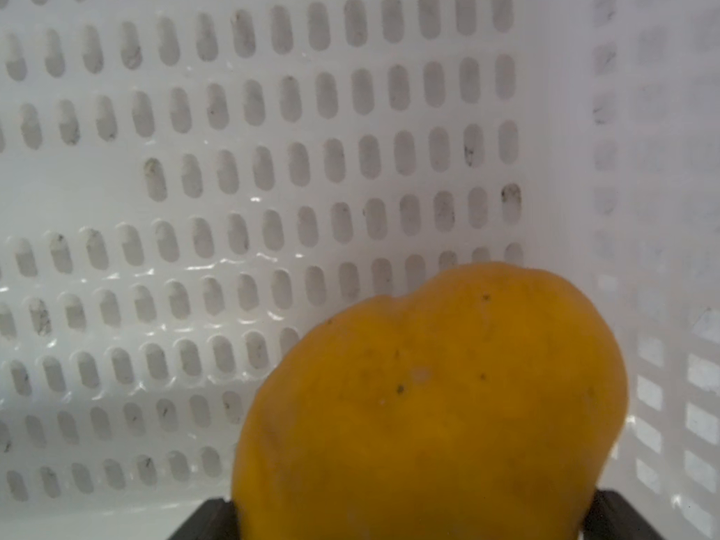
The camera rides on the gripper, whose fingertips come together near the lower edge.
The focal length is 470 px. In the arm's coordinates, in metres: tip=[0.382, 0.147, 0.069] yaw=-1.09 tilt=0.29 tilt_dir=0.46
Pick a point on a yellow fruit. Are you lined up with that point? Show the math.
Yellow fruit: pixel (433, 425)
Where the gripper would land: (401, 518)
Gap right in the picture ≈ 0.005 m
Gap up in the picture ≈ 0.023 m
Picture right, in the arm's axes = (cos(yaw), sin(yaw)) = (cos(-1.09), sin(-1.09)) = (0.462, -0.887)
Picture up, in the arm's axes = (-sin(yaw), cos(yaw)) = (0.887, 0.462)
Move = gap right × picture right + gap up × picture up = 0.005 × (0.462, -0.887) + 0.023 × (0.887, 0.462) = (0.023, 0.006) m
New position = tip + move = (0.382, 0.147) + (0.023, 0.006) = (0.405, 0.153) m
Distance to move = √(0.023² + 0.006²) = 0.024 m
Lined up (within 0.02 m)? 0.024 ≥ 0.02, so no
